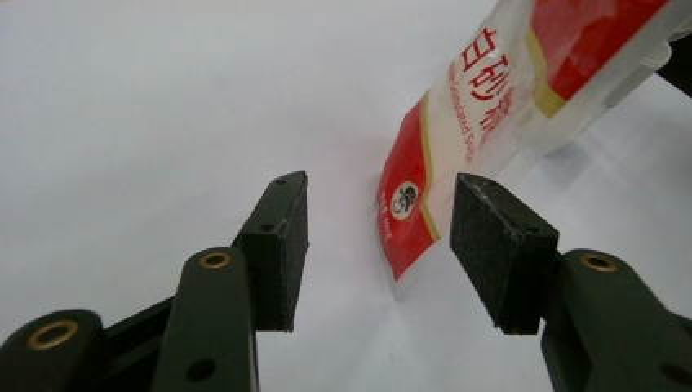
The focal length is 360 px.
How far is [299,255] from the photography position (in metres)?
0.094

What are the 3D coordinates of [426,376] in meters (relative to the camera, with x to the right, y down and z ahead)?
(0.043, 0.097, 0.189)

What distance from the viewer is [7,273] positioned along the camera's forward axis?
6.41 inches

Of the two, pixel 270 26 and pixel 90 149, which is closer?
pixel 90 149

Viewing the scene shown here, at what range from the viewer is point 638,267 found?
28.7 centimetres

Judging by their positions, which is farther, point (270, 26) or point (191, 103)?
point (270, 26)

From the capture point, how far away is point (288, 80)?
0.286 m

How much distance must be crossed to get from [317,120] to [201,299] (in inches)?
8.82

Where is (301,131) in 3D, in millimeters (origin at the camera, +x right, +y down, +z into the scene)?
(-33, -48, 261)

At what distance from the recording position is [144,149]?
216 millimetres

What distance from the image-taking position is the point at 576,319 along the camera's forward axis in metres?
0.061

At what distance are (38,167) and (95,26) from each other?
12.8cm

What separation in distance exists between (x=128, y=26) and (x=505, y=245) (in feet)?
1.018

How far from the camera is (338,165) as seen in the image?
25.4 centimetres

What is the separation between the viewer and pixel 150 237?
0.622 feet

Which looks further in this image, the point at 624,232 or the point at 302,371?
the point at 624,232

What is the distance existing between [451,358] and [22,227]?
234mm
